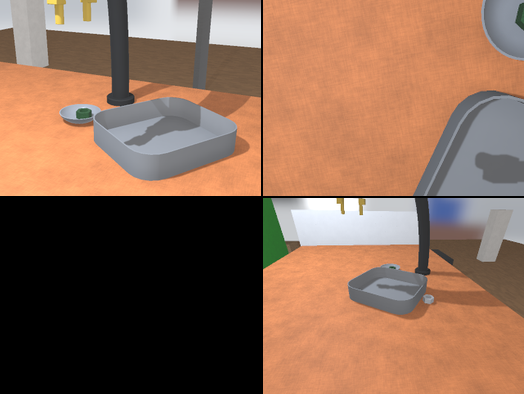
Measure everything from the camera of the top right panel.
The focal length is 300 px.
[INFO] the surface at 426,84 depth: 41.4 centimeters
[INFO] distance from camera to the surface at 351,176: 43.5 centimeters
[INFO] range the surface at 351,176 to the surface at 426,84: 17.2 centimeters
[INFO] measured distance the surface at 509,8 to the surface at 497,102: 12.0 centimeters
[INFO] the surface at 509,8 depth from viewpoint: 39.3 centimeters
[INFO] the surface at 516,30 camera distance: 39.6 centimeters
